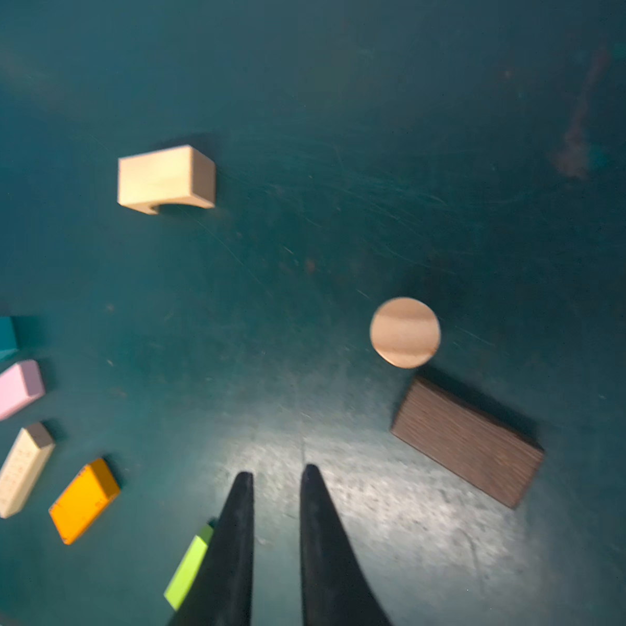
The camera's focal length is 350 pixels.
Tell me the sideways offset of the tan cylinder at (404,332) relative to the end effector. In centimeters, please. A rough figure will do. Use a full sentence.
The left-right offset of the tan cylinder at (404,332) with respect to the end effector is 7 cm to the right.
How much more must the gripper move forward for its fingers to be level with the tan cylinder at (404,332)? In centimeters, please. A rough figure will do. Use a full sentence.
Counting only the direction the gripper points, the tan cylinder at (404,332) is ahead of the jaw tips by 8 cm.
